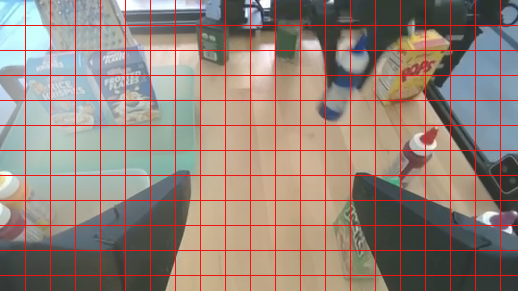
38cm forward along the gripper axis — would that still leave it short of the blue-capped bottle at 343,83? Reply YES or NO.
NO
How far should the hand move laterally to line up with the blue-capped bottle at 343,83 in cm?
9.9 to the right
